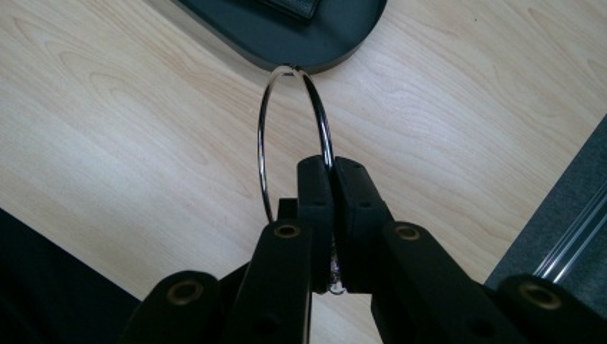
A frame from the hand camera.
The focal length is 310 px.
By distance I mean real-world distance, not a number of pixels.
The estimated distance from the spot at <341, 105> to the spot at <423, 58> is 0.087 meters.
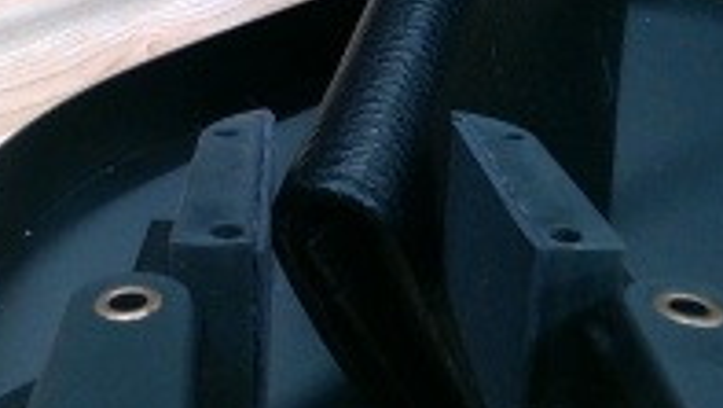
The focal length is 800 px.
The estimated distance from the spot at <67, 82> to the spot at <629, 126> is 0.167 meters.
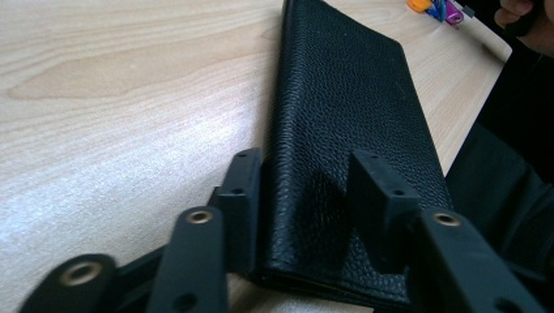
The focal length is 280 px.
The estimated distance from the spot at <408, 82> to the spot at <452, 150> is 0.057 meters.
